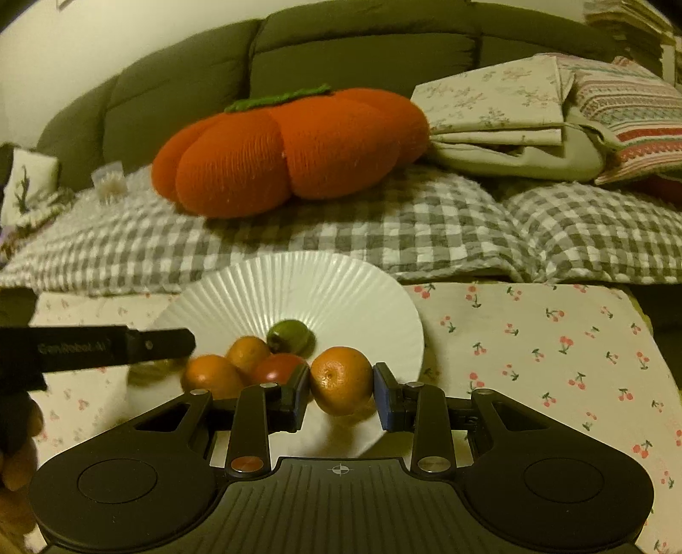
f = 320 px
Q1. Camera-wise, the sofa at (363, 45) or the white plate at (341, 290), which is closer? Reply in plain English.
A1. The closer one is the white plate.

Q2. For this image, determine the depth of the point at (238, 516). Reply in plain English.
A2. It's about 4.0 centimeters away.

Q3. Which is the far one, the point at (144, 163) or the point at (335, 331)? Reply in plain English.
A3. The point at (144, 163).

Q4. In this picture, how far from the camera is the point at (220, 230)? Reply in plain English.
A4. 33.4 centimeters.

